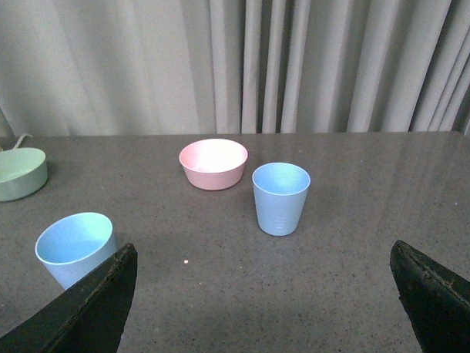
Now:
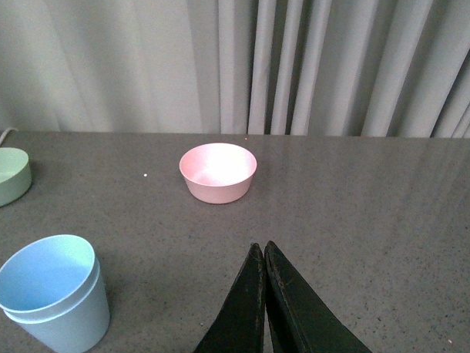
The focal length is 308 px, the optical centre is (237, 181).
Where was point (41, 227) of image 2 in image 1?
[58, 213]
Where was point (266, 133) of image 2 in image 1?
[258, 132]
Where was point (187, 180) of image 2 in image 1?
[186, 170]
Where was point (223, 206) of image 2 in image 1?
[219, 192]
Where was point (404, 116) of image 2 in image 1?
[383, 113]
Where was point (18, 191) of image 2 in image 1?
[37, 184]
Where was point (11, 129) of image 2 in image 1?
[26, 135]
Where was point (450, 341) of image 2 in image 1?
hidden
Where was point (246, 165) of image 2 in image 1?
[239, 154]
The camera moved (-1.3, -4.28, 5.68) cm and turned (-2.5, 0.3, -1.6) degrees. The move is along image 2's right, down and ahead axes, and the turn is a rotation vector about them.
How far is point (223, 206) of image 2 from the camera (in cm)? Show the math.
Same point in image 1: (219, 192)
Lens distortion: small
Corrected for the turn = (219, 192) rotated by (2.5, -0.3, 1.6) degrees = (217, 178)
Disparity in y = 178 - 206 = -28 px
Pixels from centre = 178 - 181 = -3 px
Depth = (focal length × move down - pixels from centre × move ahead) / disparity = (308 × (-4.28) - (-3) × 5.68) / (-28) = (-1318.24 - (-17.04)) / (-28) = -1301.2 / (-28) = 46.5 cm
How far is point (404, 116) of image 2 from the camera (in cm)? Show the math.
Same point in image 1: (383, 113)
Lens distortion: small
Corrected for the turn = (383, 113) rotated by (2.5, -0.3, 1.6) degrees = (385, 103)
Disparity in x = 385 - 404 = -19 px
Pixels from centre = 385 - 237 = 148 px
Depth = (focal length × move right - pixels from centre × move ahead) / disparity = (308 × (-1.3) - 148 × 5.68) / (-19) = (-400.4 - 840.64) / (-19) = -1241.04 / (-19) = 65.3 cm
